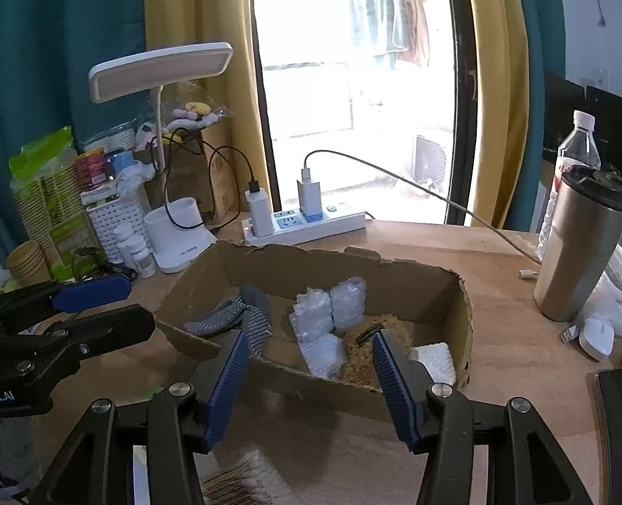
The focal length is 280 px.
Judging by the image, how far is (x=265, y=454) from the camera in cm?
17.6

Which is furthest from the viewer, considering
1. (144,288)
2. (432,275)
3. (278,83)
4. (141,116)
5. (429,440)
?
(278,83)

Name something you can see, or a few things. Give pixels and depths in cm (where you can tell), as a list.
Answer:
- green snack bag (46, 177)
- white desk lamp (163, 69): 21.0 cm
- shallow cardboard box (442, 301): 24.4 cm
- power strip (309, 225): 41.5 cm
- grey sock (231, 317): 26.3 cm
- steel tumbler (580, 246)

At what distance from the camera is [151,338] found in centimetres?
28.3

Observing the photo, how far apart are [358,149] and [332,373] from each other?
1.960 m

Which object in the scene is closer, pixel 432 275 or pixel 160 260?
pixel 432 275

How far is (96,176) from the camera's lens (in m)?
0.346

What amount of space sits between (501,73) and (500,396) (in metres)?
0.867

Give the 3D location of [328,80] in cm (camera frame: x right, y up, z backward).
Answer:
(11.8, 117.7, -167.0)

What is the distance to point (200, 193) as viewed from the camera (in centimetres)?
46.7

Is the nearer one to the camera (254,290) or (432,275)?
(432,275)

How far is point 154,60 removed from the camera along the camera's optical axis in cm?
19.0

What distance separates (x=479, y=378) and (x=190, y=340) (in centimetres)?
25.3

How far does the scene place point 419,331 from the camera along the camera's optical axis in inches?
10.08

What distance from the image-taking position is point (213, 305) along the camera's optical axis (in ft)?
1.023

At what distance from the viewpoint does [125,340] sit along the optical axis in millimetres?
109

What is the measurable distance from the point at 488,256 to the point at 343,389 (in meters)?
0.309

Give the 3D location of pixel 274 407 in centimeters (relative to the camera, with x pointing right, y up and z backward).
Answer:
(-3.1, -13.1, -21.2)
